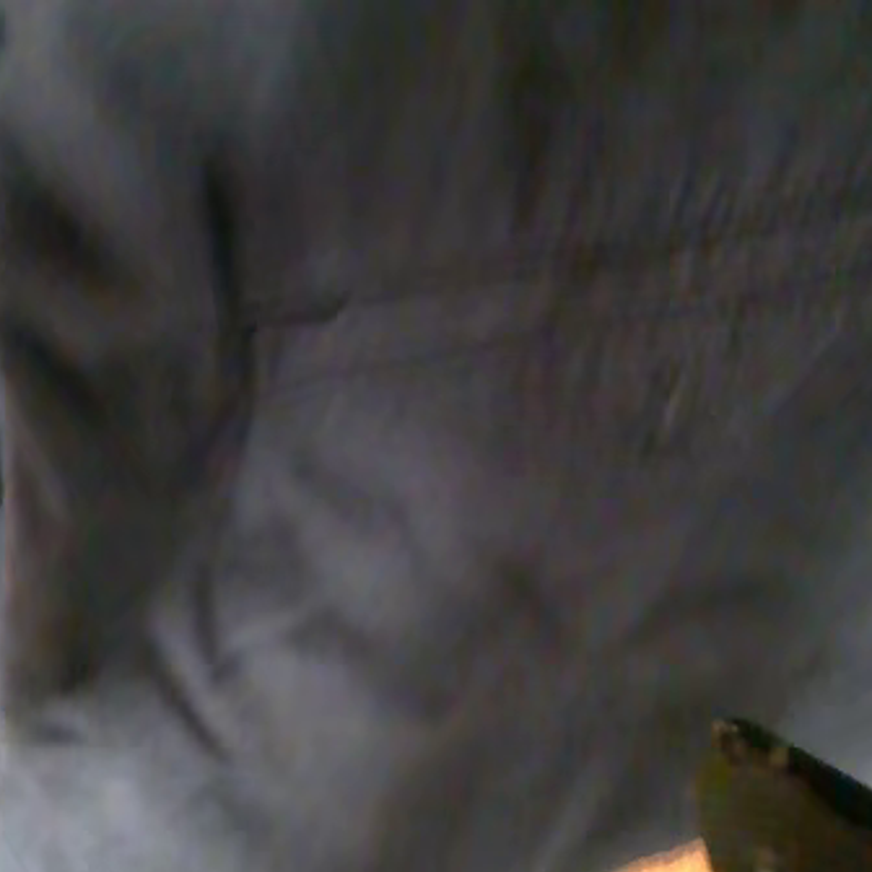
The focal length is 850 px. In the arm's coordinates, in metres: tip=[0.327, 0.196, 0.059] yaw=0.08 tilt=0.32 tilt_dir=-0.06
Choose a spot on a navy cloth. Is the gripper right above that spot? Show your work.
Navy cloth: pixel (494, 390)
Going straight down, the gripper lands at: (232, 513)
Gap right in the picture ≈ 0.043 m
Gap up in the picture ≈ 0.021 m
Picture right, in the arm's axes = (cos(yaw), sin(yaw)) = (cos(0.08), sin(0.08)) = (0.997, 0.080)
Picture up, in the arm's axes = (-sin(yaw), cos(yaw)) = (-0.080, 0.997)
Move = gap right × picture right + gap up × picture up = 0.043 × (0.997, 0.080) + 0.021 × (-0.080, 0.997) = (0.041, 0.024) m
New position = tip + move = (0.327, 0.196) + (0.041, 0.024) = (0.368, 0.220) m
Length of the move = √(0.041² + 0.024²) = 0.048 m
Lined up (within 0.02 m)? 0.048 ≥ 0.02, so no
